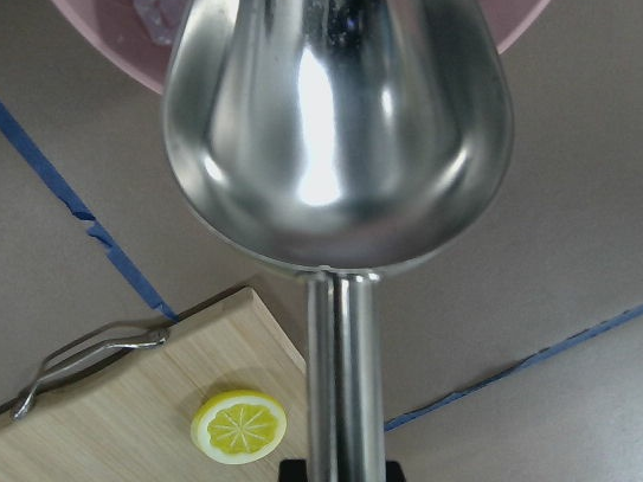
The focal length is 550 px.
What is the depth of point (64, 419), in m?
0.362
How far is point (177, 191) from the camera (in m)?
0.316
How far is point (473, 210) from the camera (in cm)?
12.8
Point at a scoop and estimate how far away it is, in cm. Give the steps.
Location: (338, 109)
Edges: (186, 197), (490, 197)
Span in the image = 490 − 186 = 304 px
True span ≈ 7.1 cm
Distance = focal length × true span / span in the image = 550 × 7.1 / 304 = 12.8 cm
